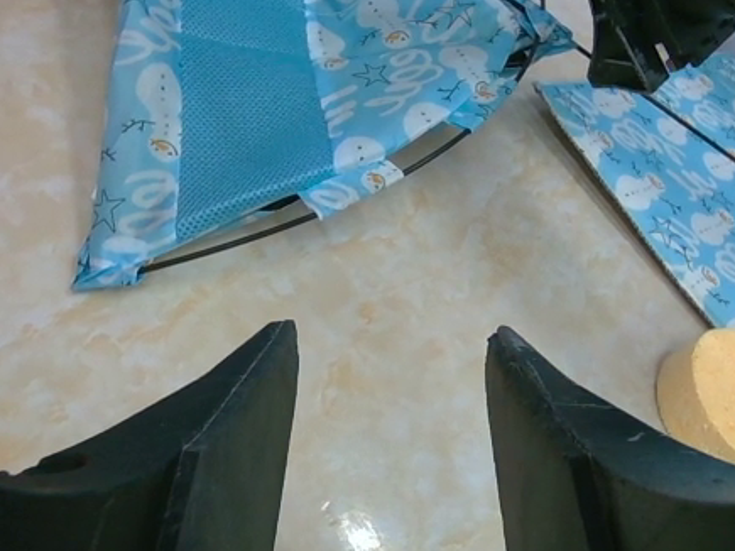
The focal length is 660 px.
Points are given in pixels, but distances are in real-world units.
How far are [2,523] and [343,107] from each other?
41.3 centimetres

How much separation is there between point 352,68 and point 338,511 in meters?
0.293

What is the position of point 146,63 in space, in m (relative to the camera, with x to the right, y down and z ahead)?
(-0.134, -0.128, 0.397)

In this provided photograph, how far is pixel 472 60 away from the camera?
17.75 inches

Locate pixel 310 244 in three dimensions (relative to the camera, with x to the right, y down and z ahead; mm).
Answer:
(-38, -21, 437)

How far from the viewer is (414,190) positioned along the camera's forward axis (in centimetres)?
49.4

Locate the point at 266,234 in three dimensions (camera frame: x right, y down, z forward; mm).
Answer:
(-66, -27, 431)

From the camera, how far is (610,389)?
45.1cm

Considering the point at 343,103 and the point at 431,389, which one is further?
the point at 343,103

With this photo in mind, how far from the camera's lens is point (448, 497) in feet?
1.227

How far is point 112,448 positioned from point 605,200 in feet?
1.768

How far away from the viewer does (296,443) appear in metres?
0.364

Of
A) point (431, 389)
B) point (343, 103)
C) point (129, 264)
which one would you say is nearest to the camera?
point (129, 264)

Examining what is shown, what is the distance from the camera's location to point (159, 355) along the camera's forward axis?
36.6 centimetres

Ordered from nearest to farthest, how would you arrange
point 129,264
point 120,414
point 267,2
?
point 120,414 < point 129,264 < point 267,2

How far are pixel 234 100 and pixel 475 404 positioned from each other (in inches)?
9.80

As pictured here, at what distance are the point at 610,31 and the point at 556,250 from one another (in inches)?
6.42

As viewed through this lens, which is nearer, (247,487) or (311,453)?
(247,487)

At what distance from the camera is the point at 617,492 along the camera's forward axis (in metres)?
0.063

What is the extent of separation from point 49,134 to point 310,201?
17.9 cm

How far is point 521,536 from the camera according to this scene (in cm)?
10.8

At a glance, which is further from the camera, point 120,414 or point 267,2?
point 267,2

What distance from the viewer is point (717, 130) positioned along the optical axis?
0.650 meters
